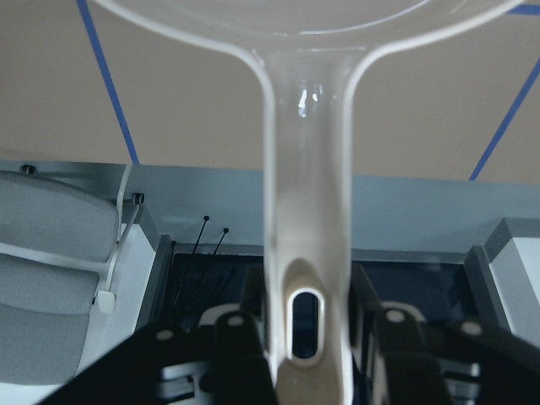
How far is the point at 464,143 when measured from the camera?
491 mm

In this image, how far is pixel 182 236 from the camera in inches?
93.62

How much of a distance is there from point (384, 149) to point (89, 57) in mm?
359

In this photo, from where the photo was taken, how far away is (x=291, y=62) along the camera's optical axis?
15.3 centimetres

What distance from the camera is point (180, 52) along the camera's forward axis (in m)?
0.417

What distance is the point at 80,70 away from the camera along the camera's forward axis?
0.437 meters

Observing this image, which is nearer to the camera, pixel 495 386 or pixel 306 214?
pixel 495 386

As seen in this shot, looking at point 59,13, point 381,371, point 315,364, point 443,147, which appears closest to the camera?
point 381,371

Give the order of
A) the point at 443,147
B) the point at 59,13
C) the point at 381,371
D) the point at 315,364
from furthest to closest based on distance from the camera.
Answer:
the point at 443,147 → the point at 59,13 → the point at 315,364 → the point at 381,371

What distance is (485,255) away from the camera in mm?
2116

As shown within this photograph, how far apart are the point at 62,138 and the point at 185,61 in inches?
8.26

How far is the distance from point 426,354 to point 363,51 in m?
0.113

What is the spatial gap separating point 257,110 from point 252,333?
0.394 meters

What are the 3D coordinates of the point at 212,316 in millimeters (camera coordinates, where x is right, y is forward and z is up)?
(-18, 111, -33)

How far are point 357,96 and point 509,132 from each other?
196mm

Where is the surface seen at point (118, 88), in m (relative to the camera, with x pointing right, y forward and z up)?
(-0.181, 0.452, 0.129)

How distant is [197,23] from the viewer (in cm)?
16.2

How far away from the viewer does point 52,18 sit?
395 millimetres

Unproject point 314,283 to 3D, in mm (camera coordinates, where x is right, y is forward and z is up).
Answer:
(14, 147, -31)

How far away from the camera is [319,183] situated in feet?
0.496

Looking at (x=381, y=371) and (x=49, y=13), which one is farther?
(x=49, y=13)

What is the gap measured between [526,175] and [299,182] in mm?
498
